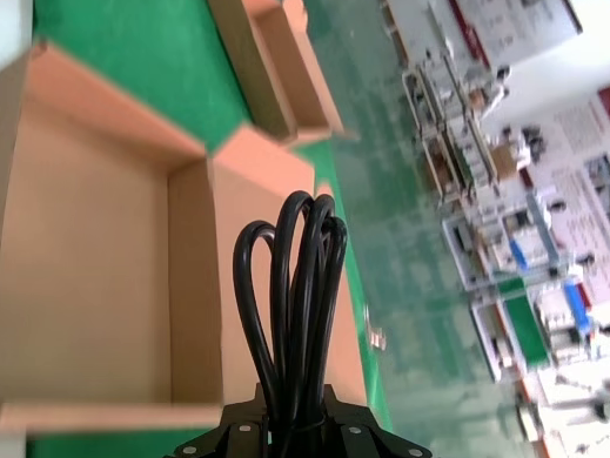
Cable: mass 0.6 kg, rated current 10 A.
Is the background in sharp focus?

No, the background is blurry.

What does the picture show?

A gripper holds a looped black cable near open cardboard boxes on a green surface, with a blurry, tilted workspace in the background.

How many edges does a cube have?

A cube has 12 edges.

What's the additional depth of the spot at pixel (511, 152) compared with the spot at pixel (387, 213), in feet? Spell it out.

Six feet

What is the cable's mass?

The cable's mass is 0.6 kg.

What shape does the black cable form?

It is bent into several long, narrow loops.

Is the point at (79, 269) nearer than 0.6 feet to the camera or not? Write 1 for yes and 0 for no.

0

